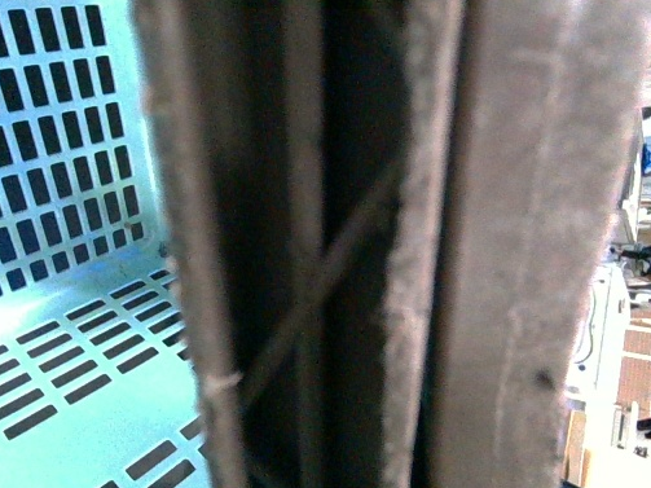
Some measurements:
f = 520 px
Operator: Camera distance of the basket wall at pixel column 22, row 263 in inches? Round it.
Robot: 12
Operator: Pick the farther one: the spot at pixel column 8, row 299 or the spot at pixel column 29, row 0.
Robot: spot at pixel column 8, row 299
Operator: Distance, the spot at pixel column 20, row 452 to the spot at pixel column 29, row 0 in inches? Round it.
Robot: 9
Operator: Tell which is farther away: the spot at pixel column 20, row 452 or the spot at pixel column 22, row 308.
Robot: spot at pixel column 22, row 308
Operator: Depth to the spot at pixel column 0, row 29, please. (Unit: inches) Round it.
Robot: 10
